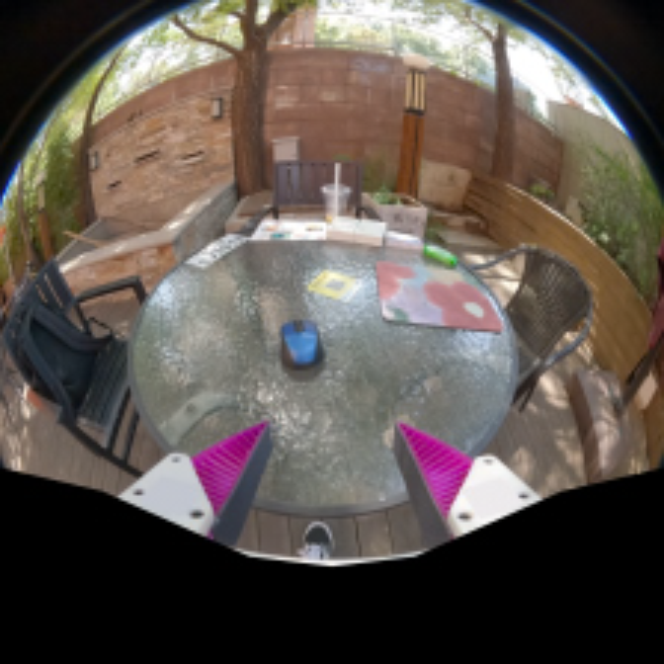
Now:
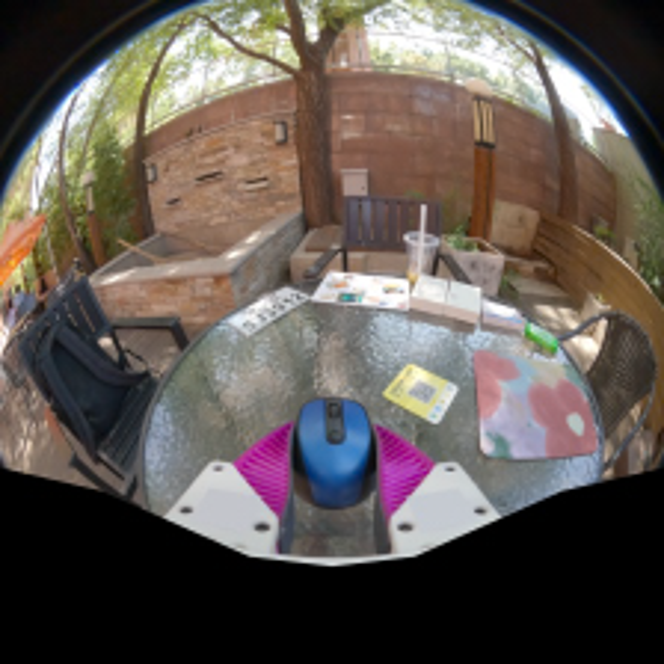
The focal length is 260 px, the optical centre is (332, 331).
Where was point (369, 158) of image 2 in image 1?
[300, 126]
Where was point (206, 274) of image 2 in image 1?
[150, 246]
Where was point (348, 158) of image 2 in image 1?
[280, 127]
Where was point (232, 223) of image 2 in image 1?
[169, 199]
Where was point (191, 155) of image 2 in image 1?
[131, 138]
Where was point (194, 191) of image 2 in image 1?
[132, 172]
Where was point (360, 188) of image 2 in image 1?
[291, 154]
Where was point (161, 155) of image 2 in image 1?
[104, 142]
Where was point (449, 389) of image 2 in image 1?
[356, 283]
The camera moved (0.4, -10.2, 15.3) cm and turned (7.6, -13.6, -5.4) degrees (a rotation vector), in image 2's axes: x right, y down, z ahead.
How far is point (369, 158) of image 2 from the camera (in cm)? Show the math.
Same point in image 1: (300, 126)
Lens distortion: too large to triangulate
Depth by eye ≈ 265.9 cm
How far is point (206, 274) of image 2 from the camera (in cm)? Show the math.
Same point in image 1: (150, 246)
Lens distortion: too large to triangulate
Depth by eye ≈ 157.0 cm
